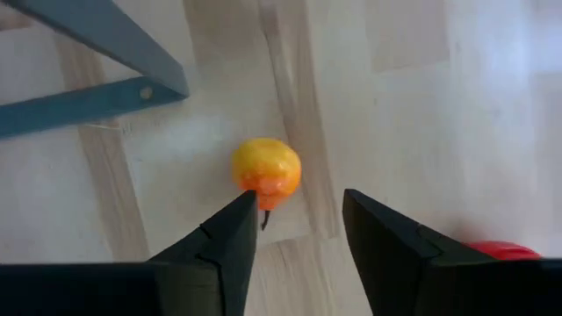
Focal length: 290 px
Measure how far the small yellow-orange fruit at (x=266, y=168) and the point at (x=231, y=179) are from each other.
1.1 inches or so.
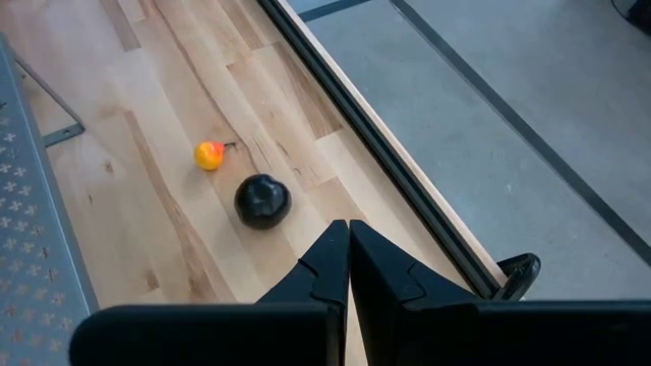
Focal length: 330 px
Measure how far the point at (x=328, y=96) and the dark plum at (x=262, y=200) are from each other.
7.4 inches or so.
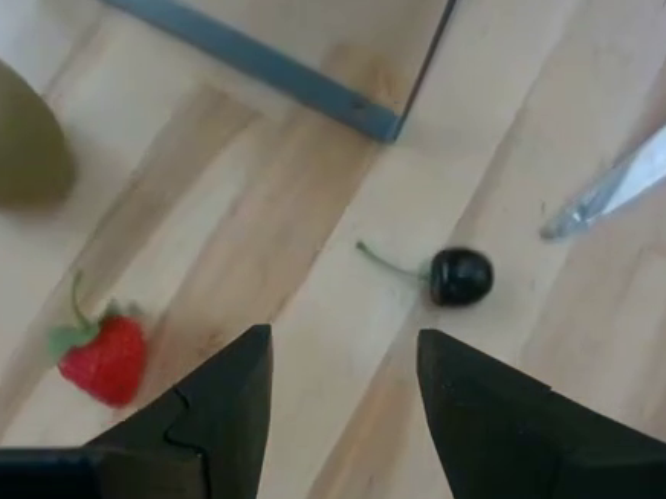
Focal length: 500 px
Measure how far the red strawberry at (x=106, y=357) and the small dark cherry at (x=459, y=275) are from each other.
5.2 inches or so.
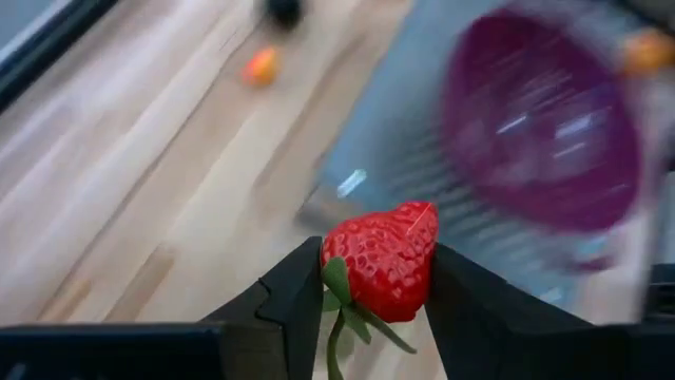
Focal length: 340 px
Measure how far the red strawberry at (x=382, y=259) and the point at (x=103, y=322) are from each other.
12.4 inches or so.
